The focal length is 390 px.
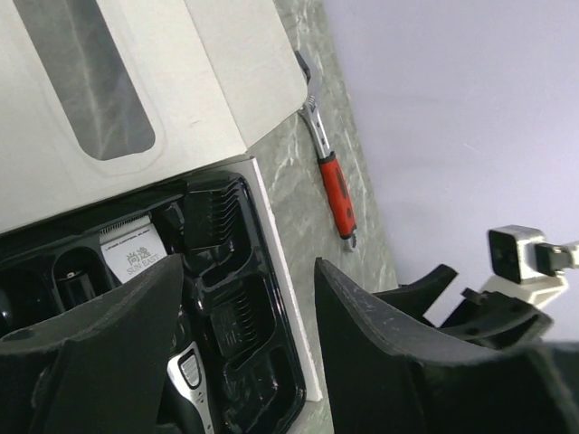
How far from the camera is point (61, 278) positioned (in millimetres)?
169

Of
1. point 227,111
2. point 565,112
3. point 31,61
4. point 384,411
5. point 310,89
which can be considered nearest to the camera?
point 384,411

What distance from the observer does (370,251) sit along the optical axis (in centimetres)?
58.8

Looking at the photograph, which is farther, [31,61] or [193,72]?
[193,72]

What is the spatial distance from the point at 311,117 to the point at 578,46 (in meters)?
0.32

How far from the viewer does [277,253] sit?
29.1 cm

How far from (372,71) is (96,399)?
59.2 centimetres

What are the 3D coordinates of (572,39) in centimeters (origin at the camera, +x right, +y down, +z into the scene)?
(32.4, -20.4, 46.9)

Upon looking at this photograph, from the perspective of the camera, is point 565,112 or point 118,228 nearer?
point 118,228

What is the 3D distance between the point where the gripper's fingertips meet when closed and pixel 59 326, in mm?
79

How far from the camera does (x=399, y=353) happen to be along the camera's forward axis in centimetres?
6.2

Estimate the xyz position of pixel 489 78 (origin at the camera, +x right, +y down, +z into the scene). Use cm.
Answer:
(25.9, -18.0, 52.3)

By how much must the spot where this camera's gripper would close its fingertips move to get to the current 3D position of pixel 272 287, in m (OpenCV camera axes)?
(0.003, 0.034, 0.141)

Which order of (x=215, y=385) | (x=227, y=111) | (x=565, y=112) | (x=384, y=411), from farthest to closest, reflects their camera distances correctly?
(x=565, y=112)
(x=227, y=111)
(x=215, y=385)
(x=384, y=411)

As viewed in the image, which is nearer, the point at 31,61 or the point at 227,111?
the point at 31,61

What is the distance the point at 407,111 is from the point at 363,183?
0.407 ft

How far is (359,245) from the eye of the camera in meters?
0.56

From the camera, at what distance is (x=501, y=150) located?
0.55 m

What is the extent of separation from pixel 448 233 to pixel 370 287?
17.2 cm

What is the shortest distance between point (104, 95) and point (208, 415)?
213 mm

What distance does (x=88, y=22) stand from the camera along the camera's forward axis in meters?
0.24

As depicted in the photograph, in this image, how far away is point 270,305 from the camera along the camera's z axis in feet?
0.95

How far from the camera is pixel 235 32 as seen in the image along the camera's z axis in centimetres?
26.3

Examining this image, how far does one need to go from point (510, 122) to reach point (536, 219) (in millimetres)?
146

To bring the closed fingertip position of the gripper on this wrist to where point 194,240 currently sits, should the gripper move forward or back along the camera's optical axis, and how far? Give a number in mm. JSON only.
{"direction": "forward", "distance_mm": 90}

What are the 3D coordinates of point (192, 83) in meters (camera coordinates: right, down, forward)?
(-0.061, -0.084, 0.242)

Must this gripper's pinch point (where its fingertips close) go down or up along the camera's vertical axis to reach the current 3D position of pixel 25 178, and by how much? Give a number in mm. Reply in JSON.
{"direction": "up", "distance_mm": 34}
